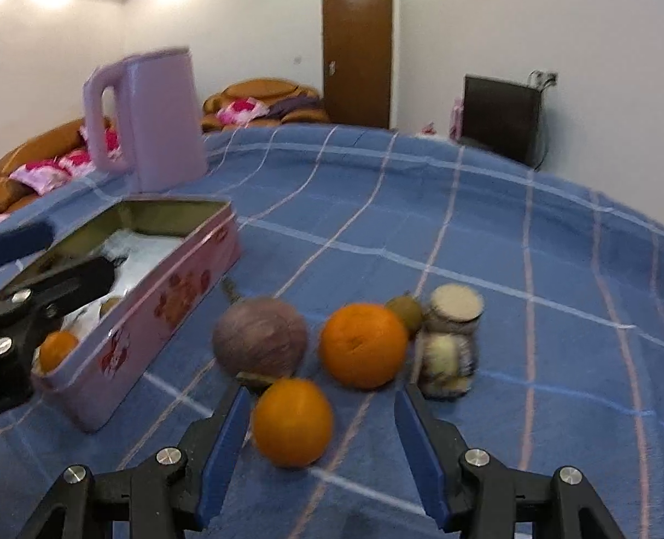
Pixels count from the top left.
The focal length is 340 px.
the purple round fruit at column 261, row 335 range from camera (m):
0.15
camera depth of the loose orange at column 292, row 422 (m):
0.13
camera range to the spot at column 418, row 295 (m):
0.24
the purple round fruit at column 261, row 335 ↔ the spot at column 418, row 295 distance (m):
0.13
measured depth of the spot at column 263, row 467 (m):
0.13
